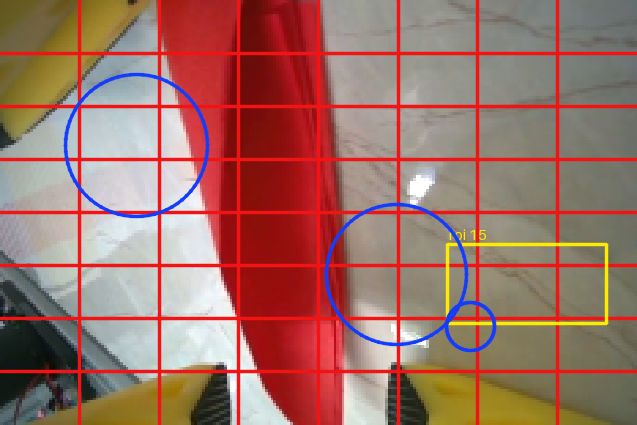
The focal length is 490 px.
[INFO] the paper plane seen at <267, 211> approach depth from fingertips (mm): 24
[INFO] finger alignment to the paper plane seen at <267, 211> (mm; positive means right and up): (-8, 25)
